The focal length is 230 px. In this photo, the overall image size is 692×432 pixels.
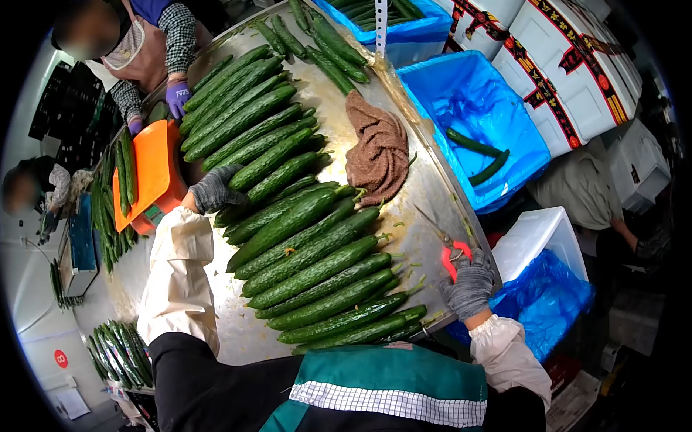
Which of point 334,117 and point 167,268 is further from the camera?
point 334,117

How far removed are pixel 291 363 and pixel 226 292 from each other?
0.305 meters

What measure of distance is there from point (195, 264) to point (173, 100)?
0.476 meters

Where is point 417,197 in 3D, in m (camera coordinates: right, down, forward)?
(0.144, -0.037, 0.441)

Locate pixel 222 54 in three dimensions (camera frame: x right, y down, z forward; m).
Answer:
(-0.406, -0.537, 0.528)

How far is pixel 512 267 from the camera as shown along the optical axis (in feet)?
1.443

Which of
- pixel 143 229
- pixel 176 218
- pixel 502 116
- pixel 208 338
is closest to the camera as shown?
pixel 208 338

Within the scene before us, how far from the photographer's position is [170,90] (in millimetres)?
422

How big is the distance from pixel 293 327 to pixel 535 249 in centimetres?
59.1

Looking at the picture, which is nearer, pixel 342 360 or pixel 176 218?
pixel 342 360

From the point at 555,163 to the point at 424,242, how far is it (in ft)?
3.758

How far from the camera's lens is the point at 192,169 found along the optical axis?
48.5 centimetres

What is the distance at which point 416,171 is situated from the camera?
445 millimetres

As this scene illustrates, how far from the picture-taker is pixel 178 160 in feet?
1.506

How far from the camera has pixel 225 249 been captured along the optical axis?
475mm

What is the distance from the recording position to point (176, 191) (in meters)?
0.438

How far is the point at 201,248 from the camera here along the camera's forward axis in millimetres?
321

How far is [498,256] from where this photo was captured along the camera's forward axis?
0.549 metres

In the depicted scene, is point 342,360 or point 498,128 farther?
point 498,128

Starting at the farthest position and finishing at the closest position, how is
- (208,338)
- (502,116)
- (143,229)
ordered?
(502,116) > (143,229) > (208,338)

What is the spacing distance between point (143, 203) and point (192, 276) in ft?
0.959

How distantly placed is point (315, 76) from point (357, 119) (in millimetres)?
183

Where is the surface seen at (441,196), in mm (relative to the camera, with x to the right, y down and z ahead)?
(197, -40, 439)
